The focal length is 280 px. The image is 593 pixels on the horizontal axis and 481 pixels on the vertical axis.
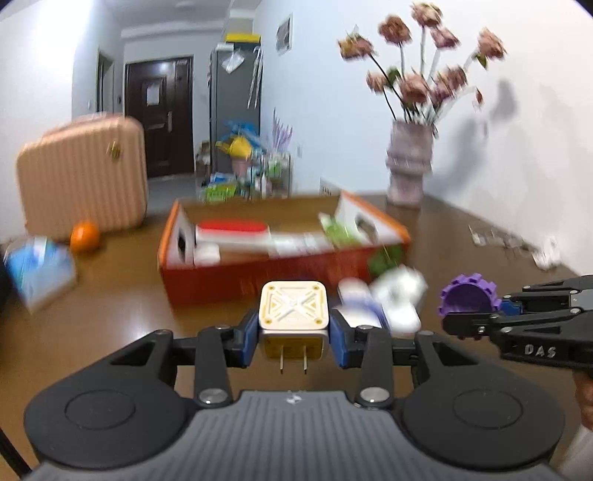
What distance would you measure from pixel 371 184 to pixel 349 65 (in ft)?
2.212

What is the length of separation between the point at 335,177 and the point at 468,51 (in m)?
1.059

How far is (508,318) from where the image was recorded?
5.60 inches

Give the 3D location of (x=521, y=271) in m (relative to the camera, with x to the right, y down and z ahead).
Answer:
(0.451, 0.050, 0.414)

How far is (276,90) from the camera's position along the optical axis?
2320mm

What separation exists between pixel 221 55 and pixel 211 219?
9.517 ft

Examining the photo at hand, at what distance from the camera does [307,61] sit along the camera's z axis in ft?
5.395

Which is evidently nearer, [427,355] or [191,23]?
[427,355]

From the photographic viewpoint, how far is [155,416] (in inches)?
1.78

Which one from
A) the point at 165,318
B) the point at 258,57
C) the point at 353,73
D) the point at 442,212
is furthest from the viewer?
the point at 258,57

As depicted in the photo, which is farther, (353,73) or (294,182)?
(294,182)

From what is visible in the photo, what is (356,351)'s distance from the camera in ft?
0.308

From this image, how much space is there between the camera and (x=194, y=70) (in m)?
3.715

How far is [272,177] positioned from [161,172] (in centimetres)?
310.4

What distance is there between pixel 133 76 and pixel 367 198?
4.721 m

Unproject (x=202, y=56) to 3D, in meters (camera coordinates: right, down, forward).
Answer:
(-1.540, -3.166, 3.638)

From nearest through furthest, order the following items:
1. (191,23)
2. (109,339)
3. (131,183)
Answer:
(109,339)
(131,183)
(191,23)

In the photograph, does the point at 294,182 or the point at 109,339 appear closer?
the point at 109,339

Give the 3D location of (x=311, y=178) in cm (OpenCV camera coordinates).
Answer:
(11.2, -46.7, 186.9)

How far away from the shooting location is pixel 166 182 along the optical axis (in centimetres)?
405.1

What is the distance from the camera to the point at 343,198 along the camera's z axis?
54.7 centimetres

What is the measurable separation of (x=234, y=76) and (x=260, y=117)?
58.7 cm

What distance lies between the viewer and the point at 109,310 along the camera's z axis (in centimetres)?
29.6
